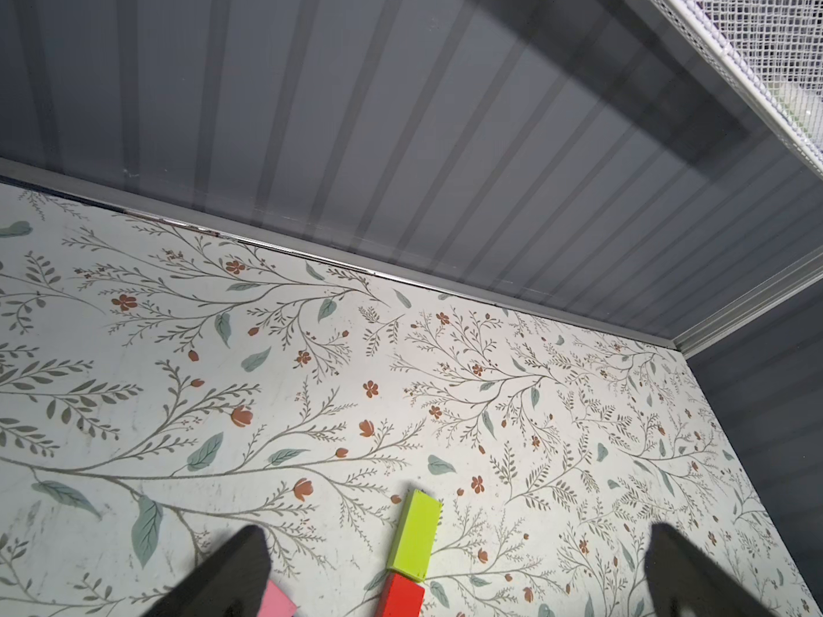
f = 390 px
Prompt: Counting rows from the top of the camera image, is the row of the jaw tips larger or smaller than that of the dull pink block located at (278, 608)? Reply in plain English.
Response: The row number is smaller for the jaw tips.

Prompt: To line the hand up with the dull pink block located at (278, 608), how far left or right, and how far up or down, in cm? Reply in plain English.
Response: Needs 11.4 cm left and 18.1 cm down to point at the dull pink block located at (278, 608).

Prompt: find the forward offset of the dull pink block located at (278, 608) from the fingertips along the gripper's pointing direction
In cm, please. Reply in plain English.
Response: I'd say 8.4 cm.

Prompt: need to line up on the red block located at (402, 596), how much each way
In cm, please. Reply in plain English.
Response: Adjust 3.9 cm left and 21.8 cm down.

